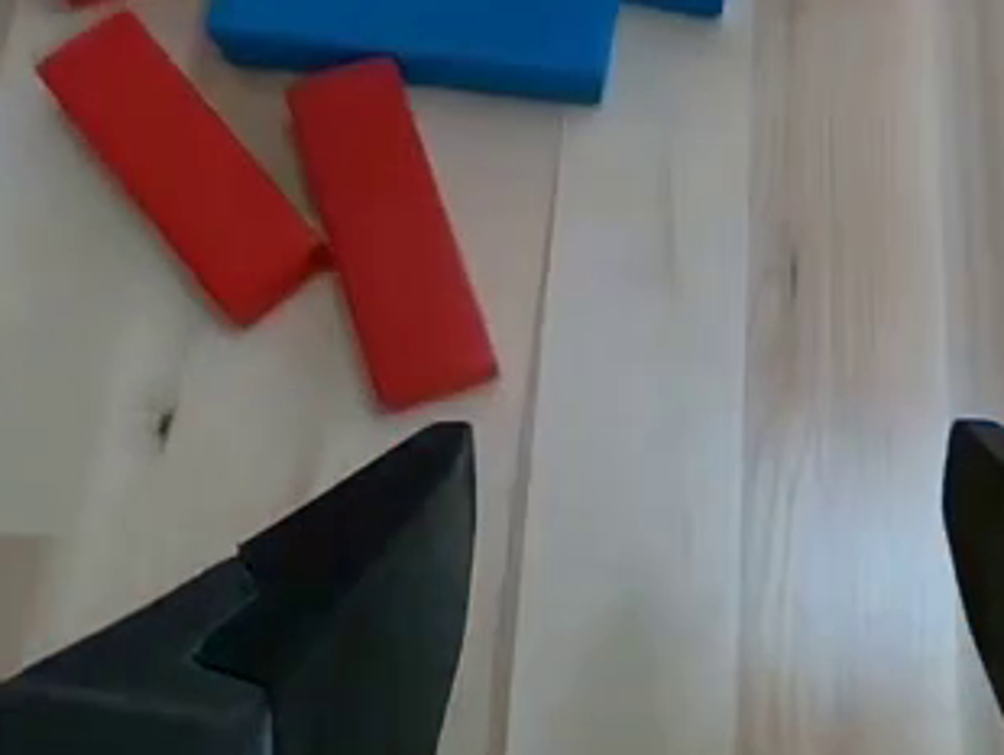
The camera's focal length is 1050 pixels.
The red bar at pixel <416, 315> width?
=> approximately 0.025 metres
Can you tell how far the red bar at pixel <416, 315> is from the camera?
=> approximately 0.213 metres
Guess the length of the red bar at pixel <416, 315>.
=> approximately 0.077 metres
